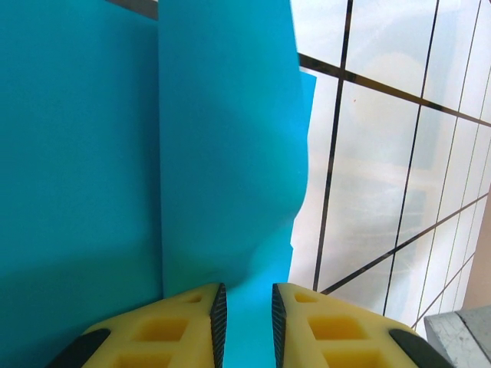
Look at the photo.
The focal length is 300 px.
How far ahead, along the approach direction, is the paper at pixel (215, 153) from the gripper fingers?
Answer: 8mm.
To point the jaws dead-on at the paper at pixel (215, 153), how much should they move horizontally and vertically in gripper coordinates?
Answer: Left 9mm, up 44mm.
